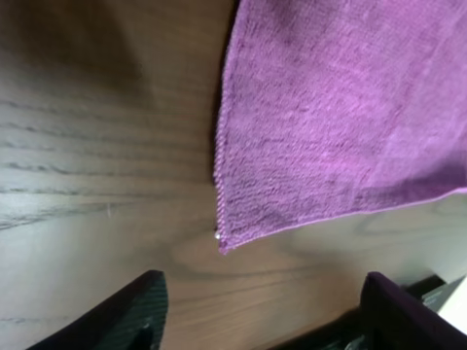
1. After going 4.9 cm forward, am I still short of the purple cloth seen at 370,82?
Yes.
2. For the purple cloth seen at 370,82, what's the left/right correction for the gripper? I need it in cm.
Right 6.5 cm.
3. Self-check: in my camera frame, up or down to aim at the purple cloth seen at 370,82?
Up.
